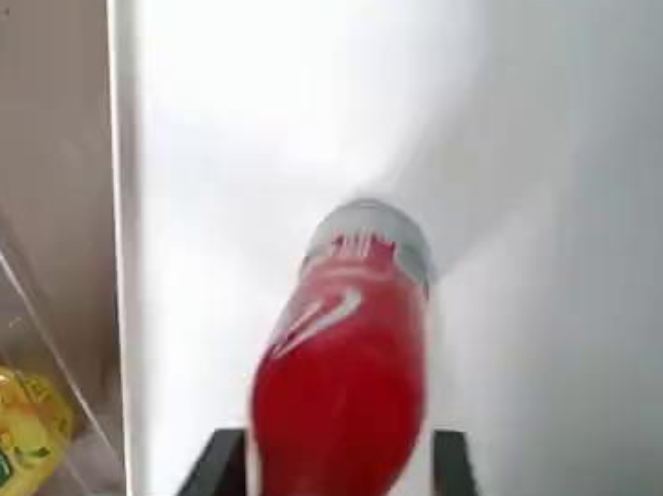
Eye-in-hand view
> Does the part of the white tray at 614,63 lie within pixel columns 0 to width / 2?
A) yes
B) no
B) no
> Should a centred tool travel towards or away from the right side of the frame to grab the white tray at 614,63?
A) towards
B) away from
A) towards
